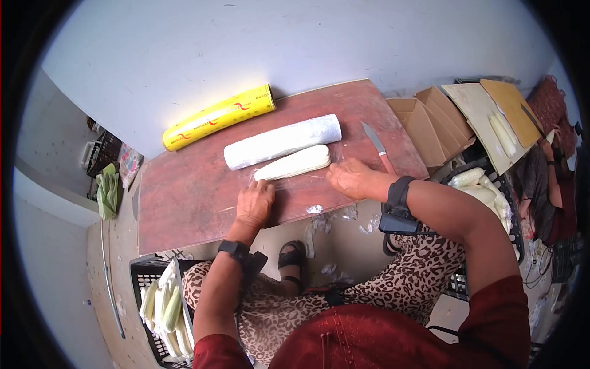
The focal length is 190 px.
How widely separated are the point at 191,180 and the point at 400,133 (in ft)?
2.130

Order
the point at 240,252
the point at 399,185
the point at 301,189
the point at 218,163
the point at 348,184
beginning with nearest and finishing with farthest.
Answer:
the point at 399,185 → the point at 240,252 → the point at 348,184 → the point at 301,189 → the point at 218,163

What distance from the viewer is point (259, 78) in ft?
1.618

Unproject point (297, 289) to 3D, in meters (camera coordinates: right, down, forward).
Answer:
(-0.016, 0.330, 0.569)

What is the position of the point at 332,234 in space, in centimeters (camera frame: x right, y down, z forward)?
(11.3, 16.4, 68.8)

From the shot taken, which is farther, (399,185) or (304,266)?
(304,266)

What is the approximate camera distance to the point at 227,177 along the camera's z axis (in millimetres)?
509

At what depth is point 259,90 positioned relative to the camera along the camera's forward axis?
48.4cm

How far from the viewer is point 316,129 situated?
440 mm

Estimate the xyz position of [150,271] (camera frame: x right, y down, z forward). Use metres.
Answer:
(-0.693, 0.370, 0.595)

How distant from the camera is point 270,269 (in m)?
0.666

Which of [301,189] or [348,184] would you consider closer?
[348,184]

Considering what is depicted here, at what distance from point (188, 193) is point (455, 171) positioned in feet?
2.764

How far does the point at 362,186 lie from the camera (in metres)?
0.338

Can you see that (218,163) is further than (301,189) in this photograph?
Yes

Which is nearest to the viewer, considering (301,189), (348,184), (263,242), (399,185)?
(399,185)

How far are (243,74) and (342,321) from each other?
640mm

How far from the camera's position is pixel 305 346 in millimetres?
217

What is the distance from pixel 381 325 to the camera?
207mm

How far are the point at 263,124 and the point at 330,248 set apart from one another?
492 mm

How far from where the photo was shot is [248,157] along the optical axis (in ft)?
1.537

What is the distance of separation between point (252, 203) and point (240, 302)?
209 millimetres

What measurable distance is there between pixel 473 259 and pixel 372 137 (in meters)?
0.397
